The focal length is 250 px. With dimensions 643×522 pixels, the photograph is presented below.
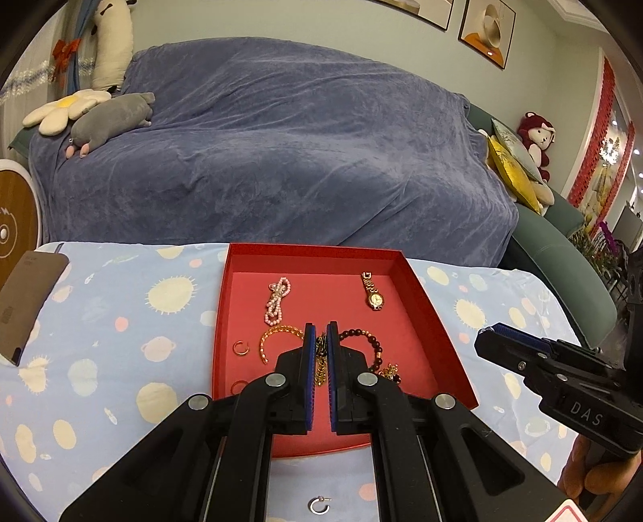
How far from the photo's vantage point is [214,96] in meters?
0.839

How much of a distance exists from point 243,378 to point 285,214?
1.984ft

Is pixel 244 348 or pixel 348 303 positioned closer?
pixel 244 348

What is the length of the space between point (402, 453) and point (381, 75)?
58.32 inches

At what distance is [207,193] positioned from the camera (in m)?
0.679

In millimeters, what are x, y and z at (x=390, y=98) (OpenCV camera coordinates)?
(347, -884, 1029)

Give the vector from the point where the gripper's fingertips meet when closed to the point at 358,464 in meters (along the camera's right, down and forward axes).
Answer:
(0.033, 0.145, 0.047)

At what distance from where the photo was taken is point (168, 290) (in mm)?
274

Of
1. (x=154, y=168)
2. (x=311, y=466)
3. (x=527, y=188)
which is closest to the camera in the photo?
(x=311, y=466)

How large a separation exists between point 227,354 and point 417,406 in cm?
21.9

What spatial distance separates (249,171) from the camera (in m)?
0.681

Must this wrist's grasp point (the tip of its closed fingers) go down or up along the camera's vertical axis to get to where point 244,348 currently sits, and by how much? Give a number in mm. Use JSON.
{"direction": "down", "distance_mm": 48}

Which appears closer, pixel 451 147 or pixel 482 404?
pixel 482 404

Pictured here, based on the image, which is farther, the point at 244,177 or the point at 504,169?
the point at 504,169

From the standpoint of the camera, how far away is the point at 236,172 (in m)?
0.671

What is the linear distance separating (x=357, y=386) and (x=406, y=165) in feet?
3.248

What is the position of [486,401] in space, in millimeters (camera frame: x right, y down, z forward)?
(215, 173, 241)

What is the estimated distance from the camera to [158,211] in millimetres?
669

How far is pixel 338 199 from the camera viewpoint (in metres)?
0.764

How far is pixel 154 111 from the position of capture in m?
0.829

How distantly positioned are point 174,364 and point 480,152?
1647mm

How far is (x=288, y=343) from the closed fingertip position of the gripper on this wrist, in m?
0.146

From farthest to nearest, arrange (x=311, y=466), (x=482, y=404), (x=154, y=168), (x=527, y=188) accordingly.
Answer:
(x=527, y=188) > (x=154, y=168) > (x=482, y=404) > (x=311, y=466)

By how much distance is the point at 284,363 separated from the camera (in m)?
0.091

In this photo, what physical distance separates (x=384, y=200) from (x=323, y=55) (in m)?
0.914

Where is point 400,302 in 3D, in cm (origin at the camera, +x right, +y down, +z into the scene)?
(11.1, 4.6, 34.3)

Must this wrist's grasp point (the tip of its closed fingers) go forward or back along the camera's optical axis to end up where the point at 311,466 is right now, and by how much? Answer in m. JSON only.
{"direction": "forward", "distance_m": 0.040}
